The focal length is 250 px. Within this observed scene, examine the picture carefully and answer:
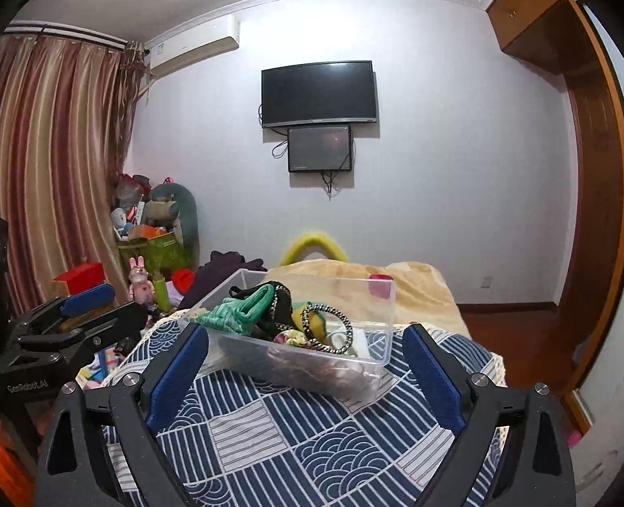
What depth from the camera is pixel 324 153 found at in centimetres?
144.6

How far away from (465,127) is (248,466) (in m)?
1.842

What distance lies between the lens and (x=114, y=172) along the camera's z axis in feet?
4.990

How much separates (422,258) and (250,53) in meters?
1.909

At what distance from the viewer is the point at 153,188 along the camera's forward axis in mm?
1753

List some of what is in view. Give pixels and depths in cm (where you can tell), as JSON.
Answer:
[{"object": "clear plastic box", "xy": [376, 315]}, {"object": "beige blanket", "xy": [417, 287], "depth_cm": 78.9}, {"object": "dark purple garment", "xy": [225, 266], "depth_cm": 94.9}]

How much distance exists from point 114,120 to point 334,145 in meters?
1.785

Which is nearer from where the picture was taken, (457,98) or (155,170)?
(457,98)

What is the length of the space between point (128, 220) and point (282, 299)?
187.7cm

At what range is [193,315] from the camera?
301 mm

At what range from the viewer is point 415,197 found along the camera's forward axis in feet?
4.865

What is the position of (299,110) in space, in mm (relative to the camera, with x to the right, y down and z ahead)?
(-69, -891, 1393)

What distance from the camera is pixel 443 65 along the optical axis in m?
1.164

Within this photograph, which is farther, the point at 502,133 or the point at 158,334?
the point at 502,133

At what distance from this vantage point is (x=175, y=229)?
1.609 m

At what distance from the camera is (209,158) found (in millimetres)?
1640

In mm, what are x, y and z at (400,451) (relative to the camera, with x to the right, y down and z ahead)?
(88, 189, 176)

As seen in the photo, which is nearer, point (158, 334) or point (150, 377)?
point (150, 377)
